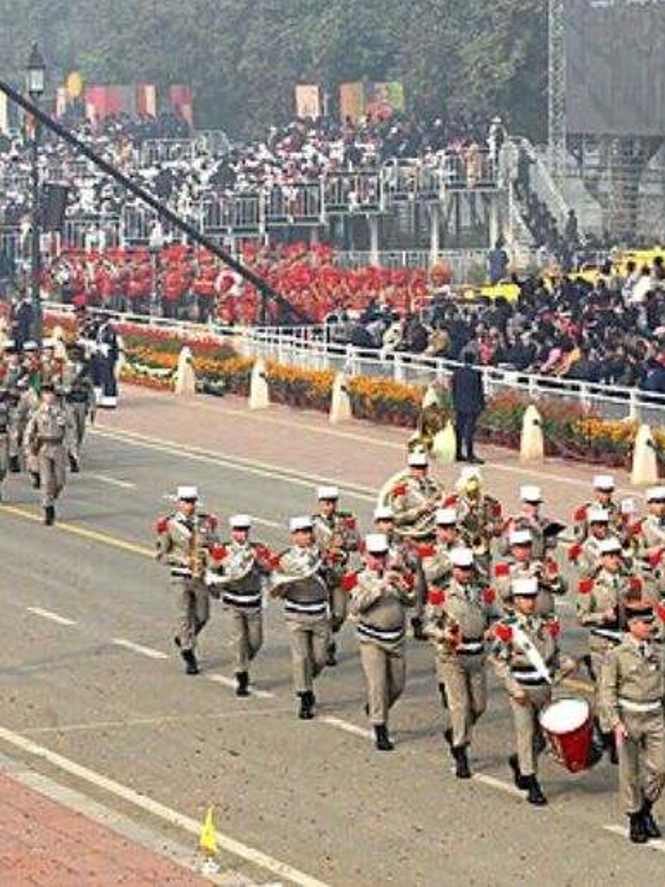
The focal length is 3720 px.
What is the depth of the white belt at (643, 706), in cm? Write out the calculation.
Edges: (618, 705), (663, 706)
True size ≈ 31.6 cm
Size in pixels = √((663 − 618)² + (706 − 705)²) = 45 px
Depth = focal length × true size ÷ size in pixels = 3720 × 31.6 ÷ 45 = 2612.3 cm
